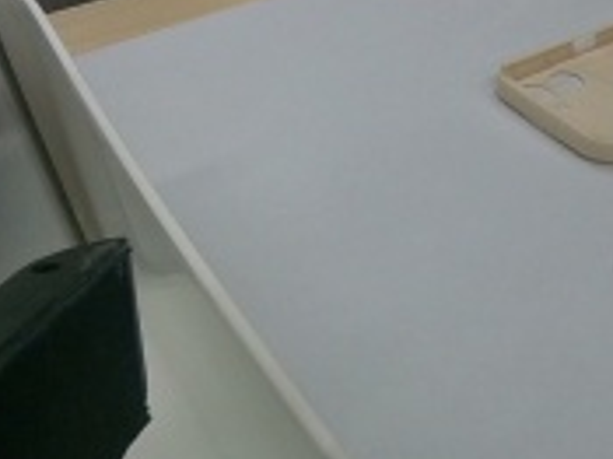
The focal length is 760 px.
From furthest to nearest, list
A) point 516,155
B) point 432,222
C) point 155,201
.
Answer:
point 516,155 > point 432,222 > point 155,201

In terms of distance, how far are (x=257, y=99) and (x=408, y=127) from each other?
0.249ft

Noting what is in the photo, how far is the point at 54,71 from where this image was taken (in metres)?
0.235

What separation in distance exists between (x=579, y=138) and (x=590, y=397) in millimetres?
134

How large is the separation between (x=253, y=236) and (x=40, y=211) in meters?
0.077

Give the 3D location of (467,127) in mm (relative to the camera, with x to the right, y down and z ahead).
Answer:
(76, -47, 348)

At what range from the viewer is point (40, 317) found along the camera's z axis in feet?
0.258

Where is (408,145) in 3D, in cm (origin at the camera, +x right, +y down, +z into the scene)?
(4.7, -3.8, 34.1)

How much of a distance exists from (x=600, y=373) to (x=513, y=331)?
0.033 m

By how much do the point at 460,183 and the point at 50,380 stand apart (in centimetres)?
25.9

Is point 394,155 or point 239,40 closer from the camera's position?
point 394,155

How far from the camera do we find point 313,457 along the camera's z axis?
0.132 m

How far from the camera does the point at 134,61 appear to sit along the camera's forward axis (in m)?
0.407

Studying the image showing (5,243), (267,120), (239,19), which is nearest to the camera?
(5,243)

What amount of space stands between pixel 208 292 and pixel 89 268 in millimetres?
65

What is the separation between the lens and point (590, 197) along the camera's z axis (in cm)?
30.7

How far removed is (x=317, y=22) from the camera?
42.9 cm

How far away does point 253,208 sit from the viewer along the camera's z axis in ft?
1.032

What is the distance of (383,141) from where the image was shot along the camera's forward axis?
0.343 m

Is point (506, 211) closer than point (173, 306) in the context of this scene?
No

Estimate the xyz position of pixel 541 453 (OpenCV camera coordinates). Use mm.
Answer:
(71, 68, 224)

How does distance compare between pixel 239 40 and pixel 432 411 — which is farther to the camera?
pixel 239 40

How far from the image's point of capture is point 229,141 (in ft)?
1.146
